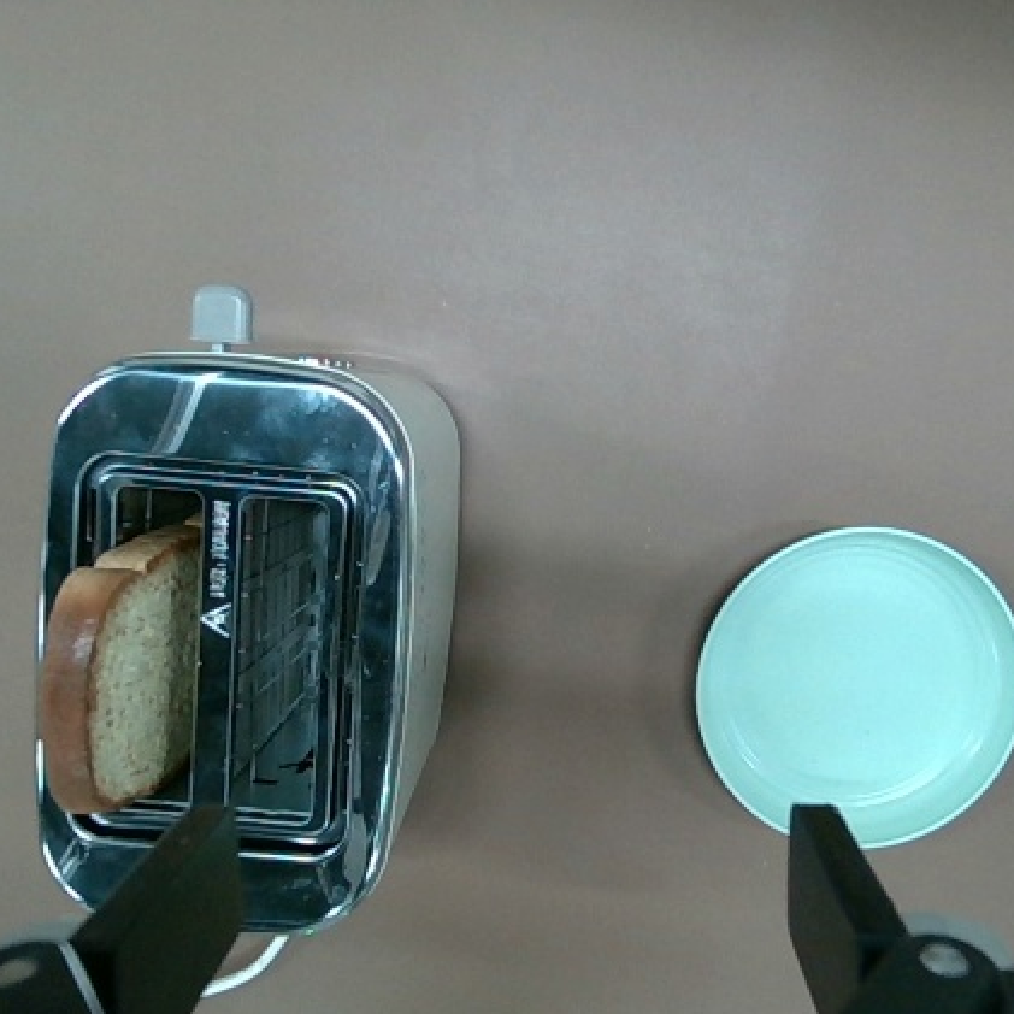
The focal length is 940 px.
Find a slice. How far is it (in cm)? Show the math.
Pixel: (121, 639)
Opposite edges: (111, 807), (124, 545)
Size in pixels = √((124 − 111)² + (807 − 545)²) = 262 px
Real size ≈ 10.2 cm
Depth = focal length × real size / size in pixels = 940 × 10.2 / 262 = 36.6 cm
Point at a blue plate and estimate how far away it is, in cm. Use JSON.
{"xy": [865, 670], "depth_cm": 57.0}
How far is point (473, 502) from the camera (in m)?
0.565
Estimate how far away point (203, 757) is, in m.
0.390
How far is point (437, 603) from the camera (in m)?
0.489
